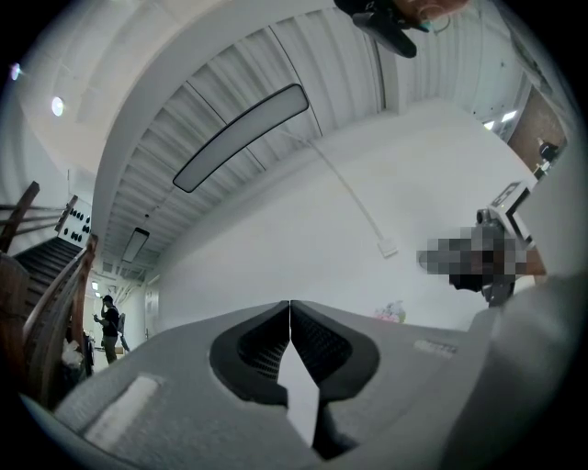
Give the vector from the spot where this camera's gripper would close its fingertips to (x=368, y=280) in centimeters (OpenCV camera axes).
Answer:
(41.0, 20.9, 57.6)

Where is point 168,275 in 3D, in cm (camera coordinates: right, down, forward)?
(-199.7, 69.5, 174.3)

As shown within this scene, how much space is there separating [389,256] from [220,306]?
4.407 ft

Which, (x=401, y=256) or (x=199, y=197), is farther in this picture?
(x=199, y=197)

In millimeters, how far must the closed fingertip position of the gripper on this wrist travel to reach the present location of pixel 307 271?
785

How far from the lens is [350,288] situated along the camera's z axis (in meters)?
0.714

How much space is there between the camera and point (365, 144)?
103.3 centimetres

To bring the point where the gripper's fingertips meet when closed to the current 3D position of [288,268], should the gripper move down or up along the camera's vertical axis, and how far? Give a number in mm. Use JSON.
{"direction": "down", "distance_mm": 191}

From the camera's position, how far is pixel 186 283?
143.4 centimetres

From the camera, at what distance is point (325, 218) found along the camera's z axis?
94.6cm

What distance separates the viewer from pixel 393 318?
44.8 cm

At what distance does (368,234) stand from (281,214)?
0.678 m

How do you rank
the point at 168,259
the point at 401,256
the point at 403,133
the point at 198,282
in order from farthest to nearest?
the point at 168,259 → the point at 198,282 → the point at 403,133 → the point at 401,256

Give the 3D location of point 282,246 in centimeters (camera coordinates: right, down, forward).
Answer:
(-7.6, 10.1, 101.7)

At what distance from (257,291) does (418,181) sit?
139.6 cm

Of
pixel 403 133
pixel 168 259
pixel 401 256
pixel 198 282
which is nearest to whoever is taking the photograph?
pixel 401 256

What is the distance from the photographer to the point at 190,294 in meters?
1.325

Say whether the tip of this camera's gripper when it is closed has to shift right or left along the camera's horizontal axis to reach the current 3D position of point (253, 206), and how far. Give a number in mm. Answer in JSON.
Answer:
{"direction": "left", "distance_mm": 402}

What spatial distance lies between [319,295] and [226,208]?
1.384 m

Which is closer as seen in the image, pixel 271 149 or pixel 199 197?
pixel 271 149

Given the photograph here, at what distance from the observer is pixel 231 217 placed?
1441mm

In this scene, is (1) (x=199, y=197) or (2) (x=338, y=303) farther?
(1) (x=199, y=197)

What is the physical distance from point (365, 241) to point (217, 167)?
1173 millimetres

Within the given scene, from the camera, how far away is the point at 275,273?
3.158ft

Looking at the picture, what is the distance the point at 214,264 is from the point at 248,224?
0.560 metres

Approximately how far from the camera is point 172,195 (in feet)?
4.449

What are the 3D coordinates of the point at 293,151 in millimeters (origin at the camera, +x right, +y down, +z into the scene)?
(8, -895, 1386)
